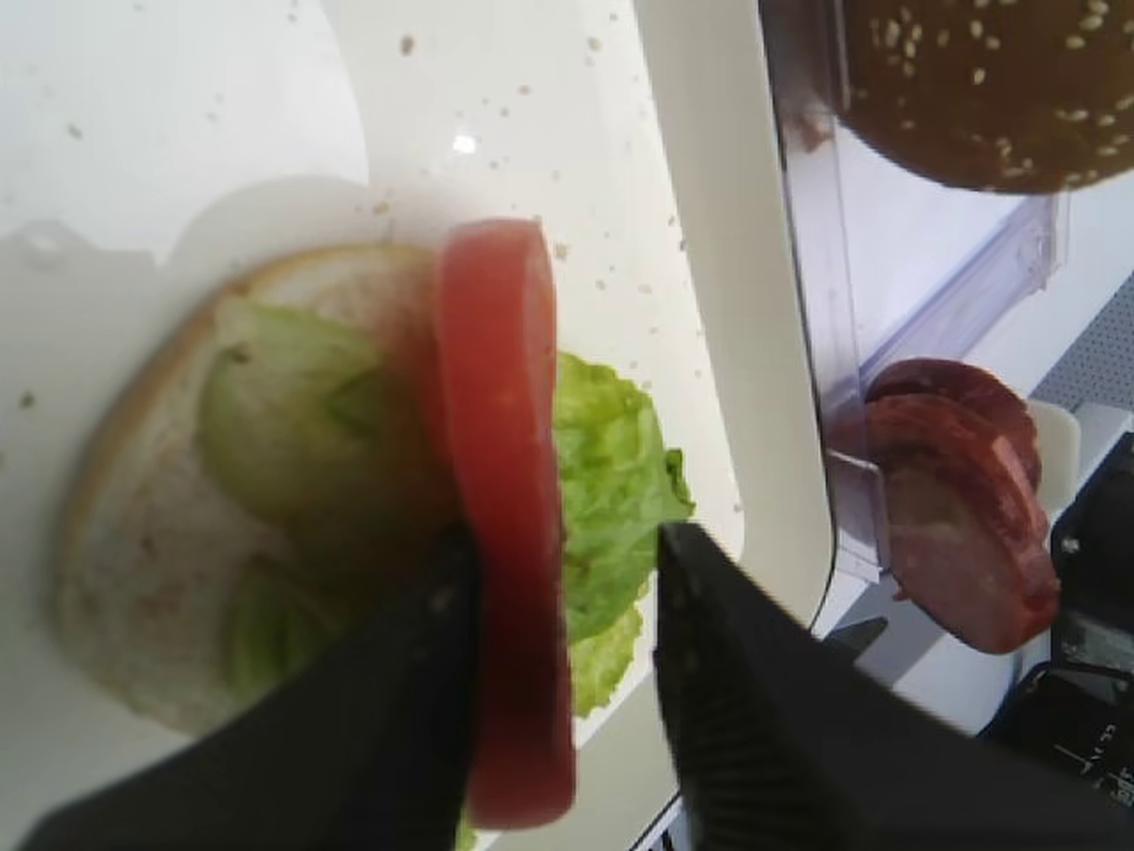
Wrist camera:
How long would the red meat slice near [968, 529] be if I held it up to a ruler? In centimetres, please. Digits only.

6.9

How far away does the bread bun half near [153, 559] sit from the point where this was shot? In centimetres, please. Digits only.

12.6

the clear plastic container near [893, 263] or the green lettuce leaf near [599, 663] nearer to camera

green lettuce leaf

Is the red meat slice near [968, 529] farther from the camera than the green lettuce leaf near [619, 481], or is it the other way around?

red meat slice

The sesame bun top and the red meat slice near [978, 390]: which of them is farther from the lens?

red meat slice

